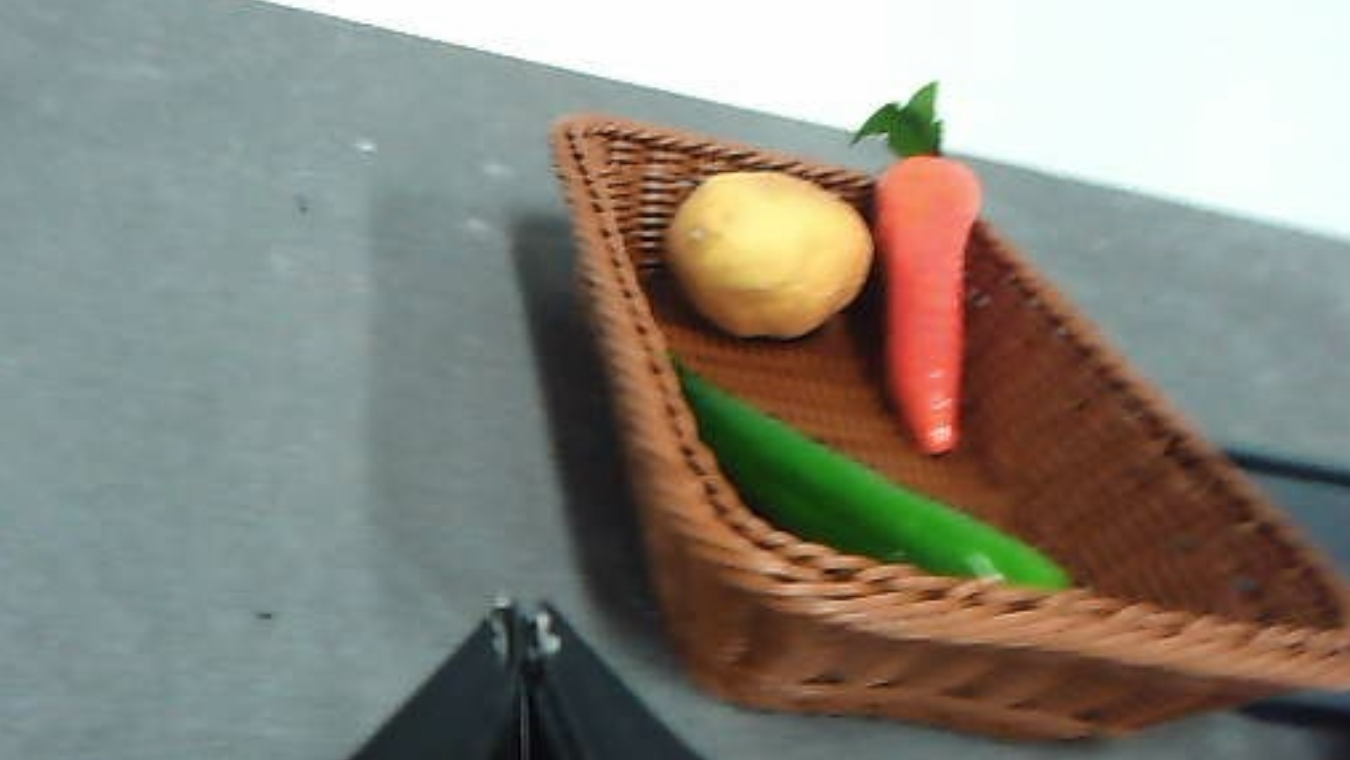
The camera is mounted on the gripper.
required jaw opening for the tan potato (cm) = 8
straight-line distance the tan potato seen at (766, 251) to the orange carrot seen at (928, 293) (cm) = 7
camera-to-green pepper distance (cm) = 34
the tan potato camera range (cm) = 44
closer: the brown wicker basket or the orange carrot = brown wicker basket
